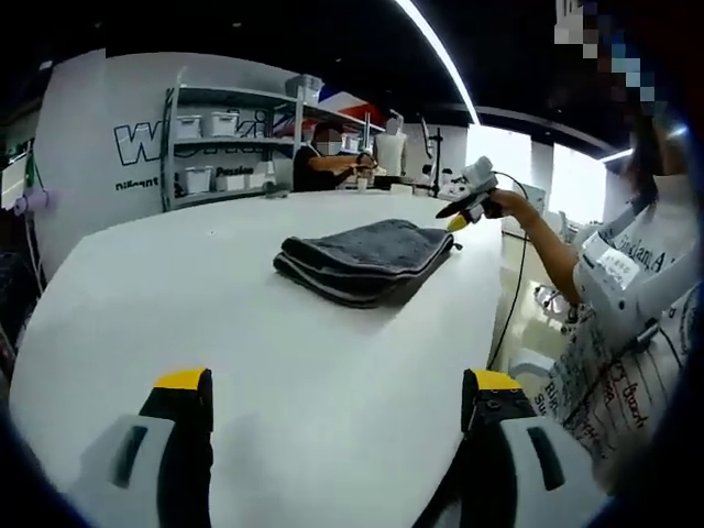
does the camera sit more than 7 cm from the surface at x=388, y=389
yep
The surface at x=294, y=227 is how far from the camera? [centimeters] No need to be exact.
56 cm
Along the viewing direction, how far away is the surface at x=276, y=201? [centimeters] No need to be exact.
98 cm
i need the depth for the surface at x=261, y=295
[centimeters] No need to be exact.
26 cm
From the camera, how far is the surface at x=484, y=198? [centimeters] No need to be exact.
44 cm
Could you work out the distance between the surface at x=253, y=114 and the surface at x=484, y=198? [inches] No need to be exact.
128 in
